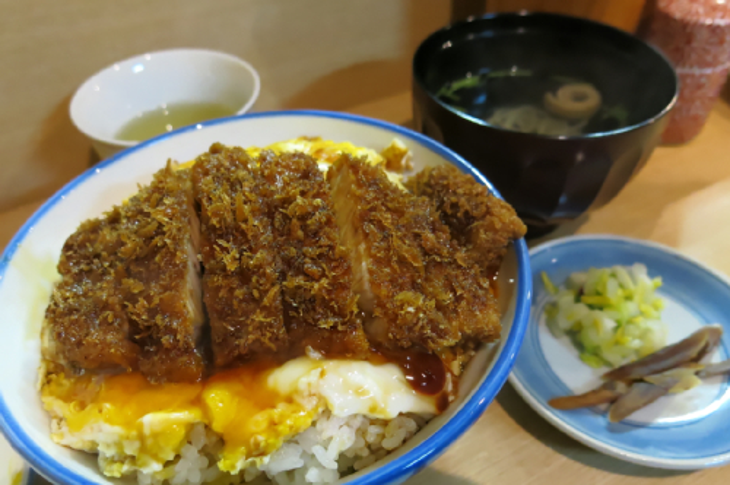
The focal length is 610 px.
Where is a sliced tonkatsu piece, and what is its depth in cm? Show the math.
Location: (237, 257)
Opposite edges: (222, 146), (248, 357)
Apparent size = sqrt((248 - 222)^2 + (357 - 146)^2) = 213 px
True size: about 5.8 cm
Distance from the camera = focal length * true size / apparent size = 610 * 5.8 / 213 = 16.6 cm
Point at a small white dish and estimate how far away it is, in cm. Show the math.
Location: (158, 91)
Opposite edges: (70, 113), (253, 67)
Apparent size = sqrt((253 - 70)^2 + (113 - 67)^2) = 189 px
True size: about 8.8 cm
Distance from the camera = focal length * true size / apparent size = 610 * 8.8 / 189 = 28.4 cm
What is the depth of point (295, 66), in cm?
32.7
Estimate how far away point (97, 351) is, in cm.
16.2
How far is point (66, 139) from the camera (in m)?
0.292
